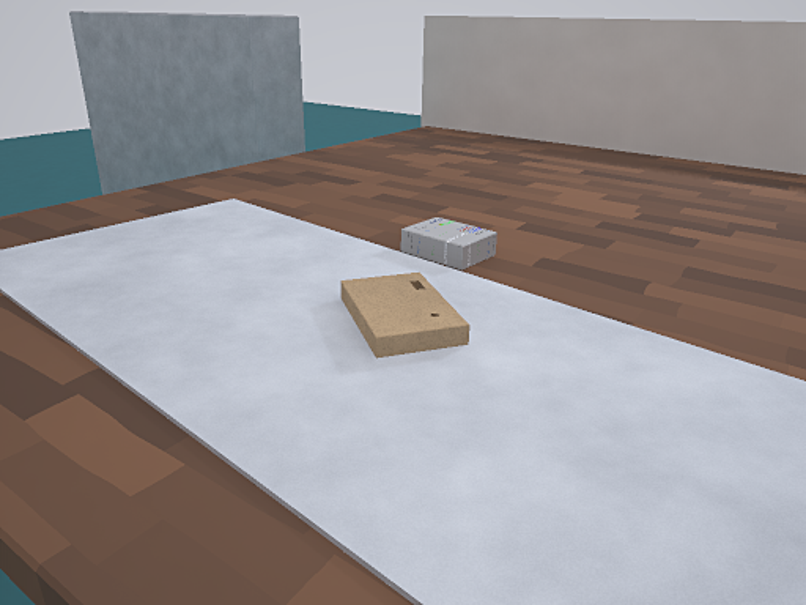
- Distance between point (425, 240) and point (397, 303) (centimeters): 12.0
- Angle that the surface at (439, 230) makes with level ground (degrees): 1
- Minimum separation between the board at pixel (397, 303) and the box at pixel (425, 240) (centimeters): 5.4
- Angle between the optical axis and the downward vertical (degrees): 66
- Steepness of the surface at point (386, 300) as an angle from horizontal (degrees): 0
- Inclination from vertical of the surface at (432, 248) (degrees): 1
